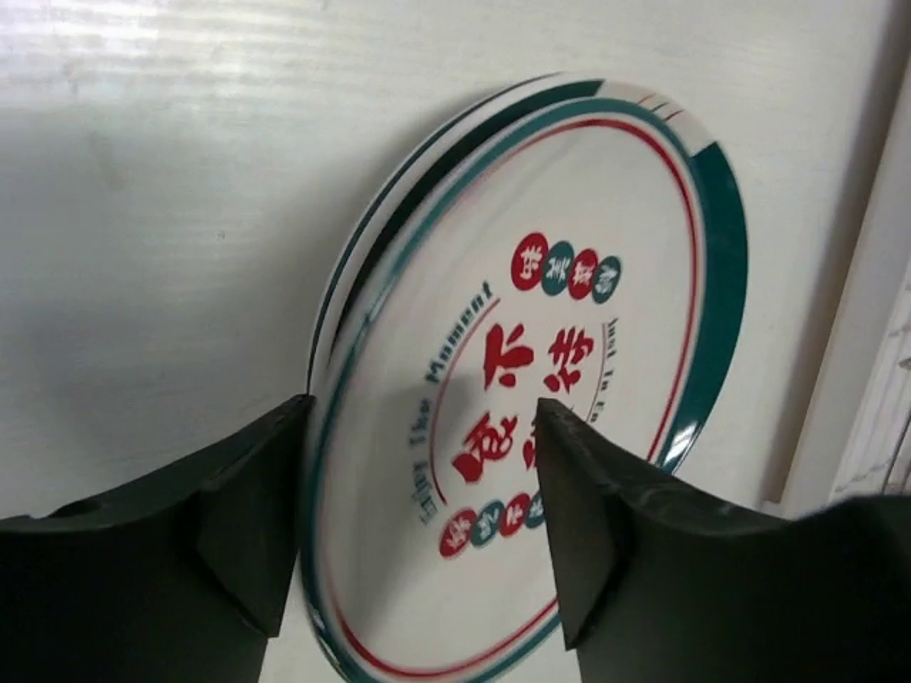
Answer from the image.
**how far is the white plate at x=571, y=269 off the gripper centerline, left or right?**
My estimate is 1.9 in to the right.

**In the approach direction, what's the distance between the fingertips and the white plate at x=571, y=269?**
2.4 in or so.

